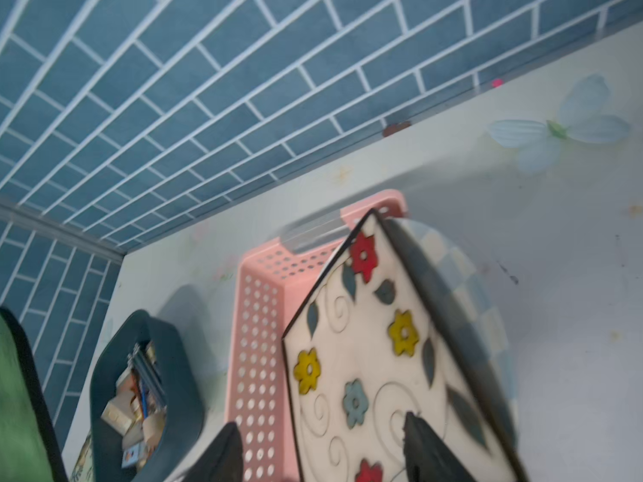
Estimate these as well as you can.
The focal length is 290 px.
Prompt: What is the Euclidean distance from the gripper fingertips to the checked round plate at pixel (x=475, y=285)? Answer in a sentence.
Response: That's about 5.5 in.

